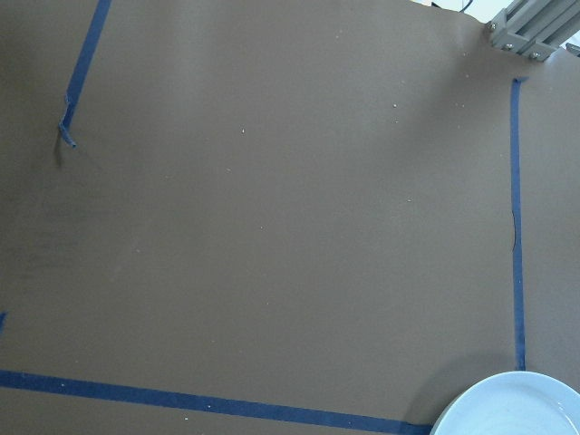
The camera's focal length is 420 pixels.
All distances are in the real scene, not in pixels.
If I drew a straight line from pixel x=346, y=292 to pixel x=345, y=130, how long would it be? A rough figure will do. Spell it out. fourteen centimetres
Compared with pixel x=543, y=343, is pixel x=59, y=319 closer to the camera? yes
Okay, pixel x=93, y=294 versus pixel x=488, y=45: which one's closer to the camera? pixel x=93, y=294
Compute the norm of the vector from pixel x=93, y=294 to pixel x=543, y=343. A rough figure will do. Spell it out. thirty-seven centimetres
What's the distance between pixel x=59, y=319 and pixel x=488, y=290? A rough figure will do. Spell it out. thirty-four centimetres
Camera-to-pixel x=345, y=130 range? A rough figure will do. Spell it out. thirty-eight centimetres
